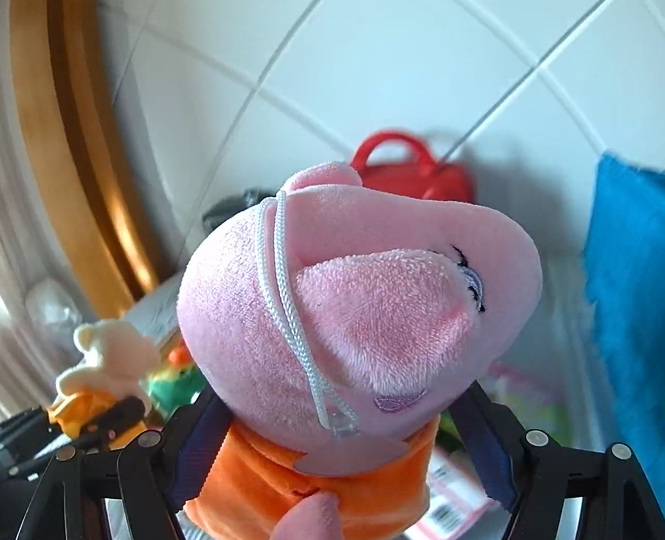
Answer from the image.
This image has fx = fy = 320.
- depth to the pink pig plush seen at (350, 305): 6.9 cm
- 3D distance between the pink pig plush seen at (350, 305) and the spot at pixel (340, 28): 65.8 cm
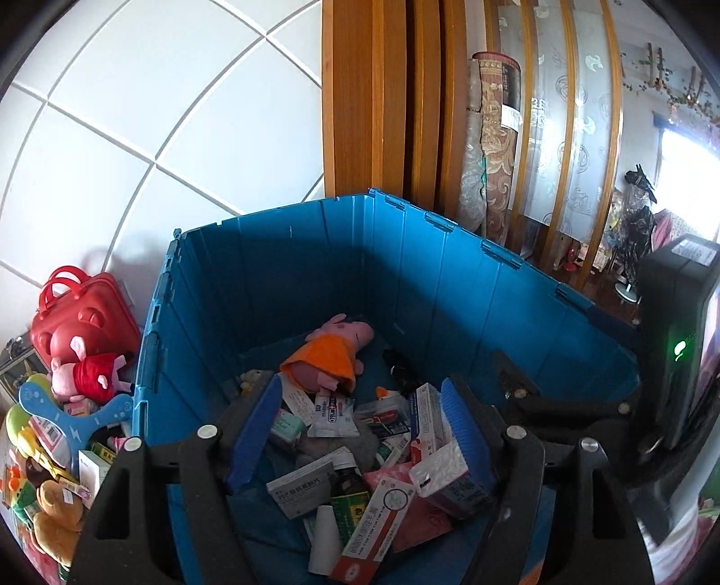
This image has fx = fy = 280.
- depth to the white sachet seen at (334, 416): 39.7 cm
- 3D distance between the white sachet seen at (334, 416) and the big blue plastic crate seen at (473, 288): 27.5 cm
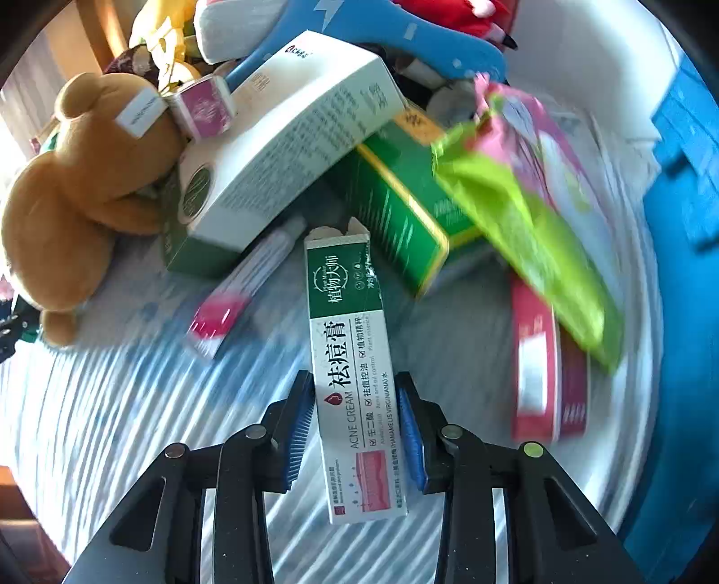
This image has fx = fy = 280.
- depth to the spot at pixel (517, 484): 5.7 cm
- 3D distance between the spot at pixel (206, 237) and the long acne cream box seen at (355, 382): 10.2 cm
